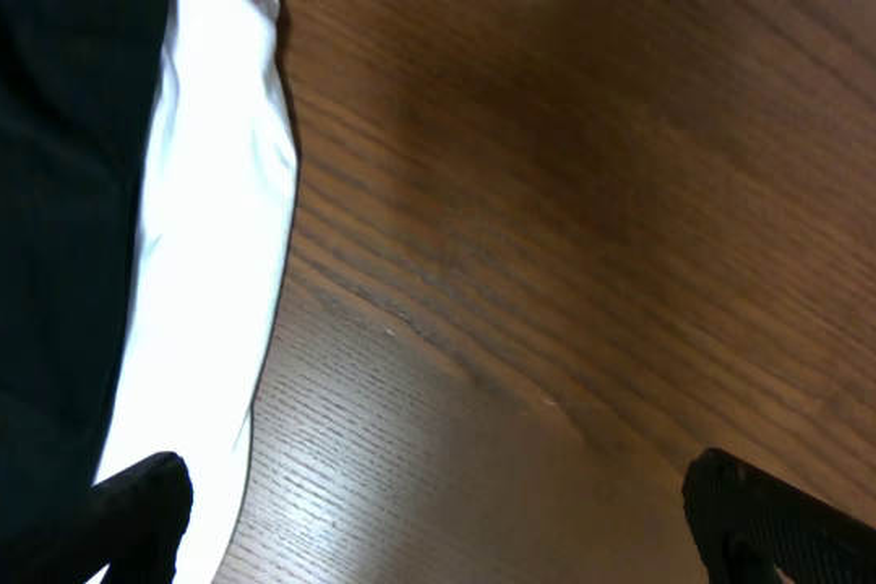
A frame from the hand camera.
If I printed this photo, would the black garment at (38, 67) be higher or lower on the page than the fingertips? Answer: higher
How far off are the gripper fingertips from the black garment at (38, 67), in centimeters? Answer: 22.2
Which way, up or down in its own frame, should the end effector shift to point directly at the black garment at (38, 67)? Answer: up
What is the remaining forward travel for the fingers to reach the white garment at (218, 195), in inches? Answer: 5.7
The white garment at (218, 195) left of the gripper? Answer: yes
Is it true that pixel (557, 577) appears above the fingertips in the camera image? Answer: no
